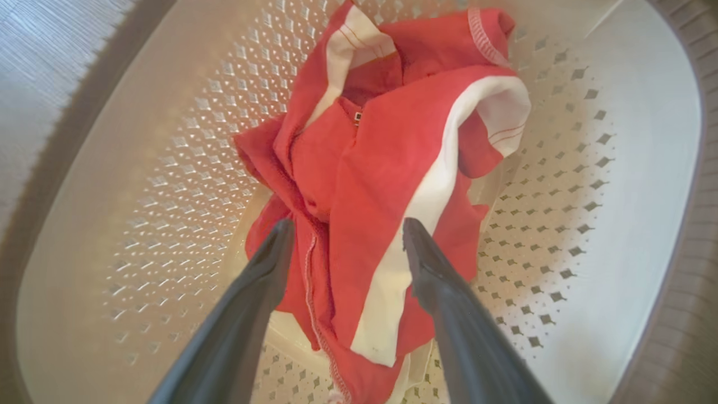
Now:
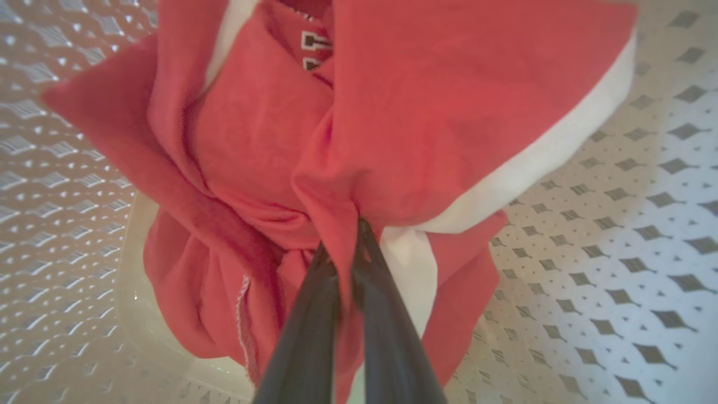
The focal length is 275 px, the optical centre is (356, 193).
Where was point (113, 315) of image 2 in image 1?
[216, 280]
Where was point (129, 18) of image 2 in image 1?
[271, 105]
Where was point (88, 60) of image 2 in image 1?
[250, 123]
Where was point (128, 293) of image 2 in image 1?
[228, 266]
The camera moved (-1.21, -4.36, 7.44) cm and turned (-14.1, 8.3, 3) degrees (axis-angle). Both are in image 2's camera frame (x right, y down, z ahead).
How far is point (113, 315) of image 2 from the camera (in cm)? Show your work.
Match in image 1: (216, 280)
Lens distortion: too large to triangulate
Estimated depth ≈ 14.7 cm
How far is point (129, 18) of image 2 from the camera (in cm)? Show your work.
Match in image 1: (271, 105)
Lens distortion: too large to triangulate
Estimated depth ≈ 9.5 cm
